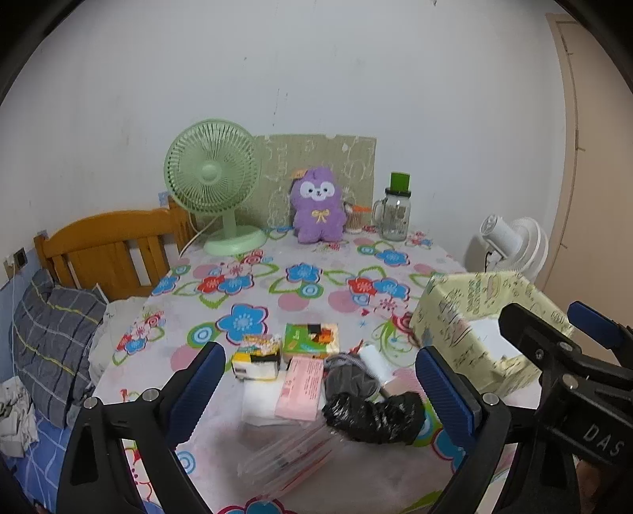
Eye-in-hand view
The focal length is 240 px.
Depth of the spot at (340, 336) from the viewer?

Maybe 345 mm.

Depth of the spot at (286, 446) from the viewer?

Maybe 200 mm.

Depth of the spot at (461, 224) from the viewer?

Maybe 811 mm.

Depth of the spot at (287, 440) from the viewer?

Maybe 206 mm.

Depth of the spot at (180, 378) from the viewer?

Maybe 78 mm.

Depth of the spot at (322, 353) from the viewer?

Maybe 288 mm.

